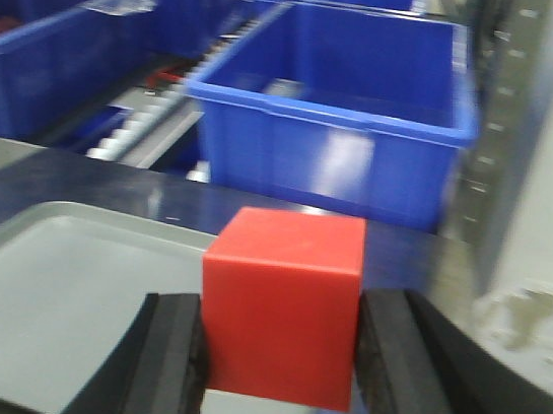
Input: How wide is the small matte red cube where the fingers would close on it? Reply in plain English.
Output: 3.4cm wide.
Input: What distance separates the small matte red cube from the camera? Reply in plain English.
Output: Its depth is about 10.7cm.
Input: In this picture, how far from the camera is the shallow grey tray? Reply in plain English.
Output: That's 45.4cm.
